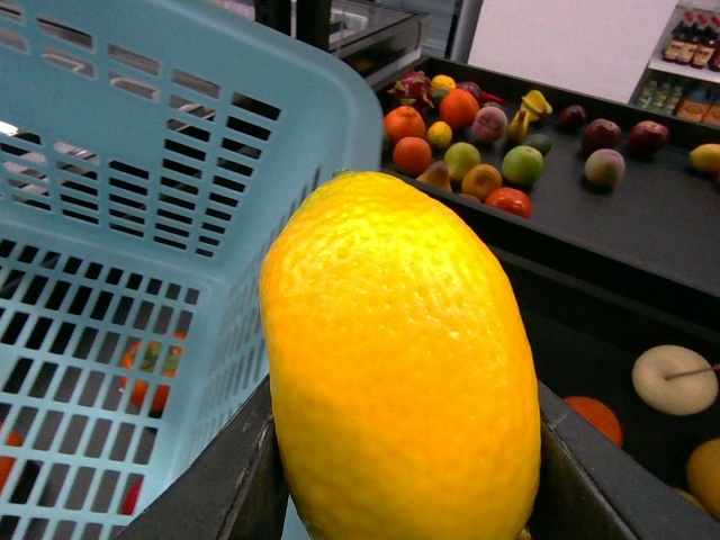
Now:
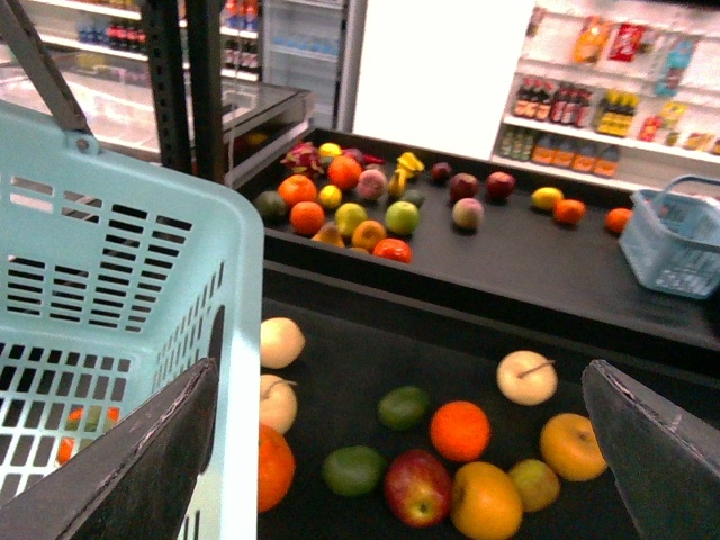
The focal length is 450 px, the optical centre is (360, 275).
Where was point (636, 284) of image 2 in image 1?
out of view
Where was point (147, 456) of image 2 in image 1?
on the gripper
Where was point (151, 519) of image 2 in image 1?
on the gripper
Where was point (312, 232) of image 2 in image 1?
[416, 172]
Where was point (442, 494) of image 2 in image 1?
hidden
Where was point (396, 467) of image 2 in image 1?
hidden
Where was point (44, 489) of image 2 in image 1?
on the gripper
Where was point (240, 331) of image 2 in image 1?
moved
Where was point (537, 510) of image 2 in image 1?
out of view
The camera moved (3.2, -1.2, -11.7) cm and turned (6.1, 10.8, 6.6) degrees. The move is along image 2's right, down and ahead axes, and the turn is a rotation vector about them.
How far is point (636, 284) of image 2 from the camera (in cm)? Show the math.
In image 1: out of view, so can't triangulate
Depth ≈ 108.3 cm
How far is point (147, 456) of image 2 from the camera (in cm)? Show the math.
In image 1: it moves with the camera, so can't triangulate
Depth ≈ 7.2 cm
